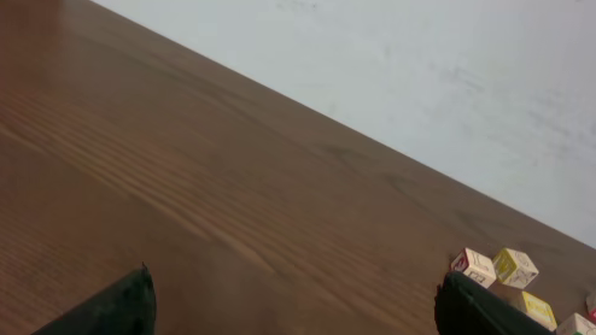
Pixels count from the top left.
[request] What's the depth to the spot at <122, 115>?
[reply] Depth: 17 in.
[request] Give me the difference in range between the spot at <419, 17> and the spot at <502, 275>, the first being farther.
[reply] Around 4 in deeper.
[request] how far away is the spot at <329, 188> from the camera in this shot
[reply] Its depth is about 18 in.
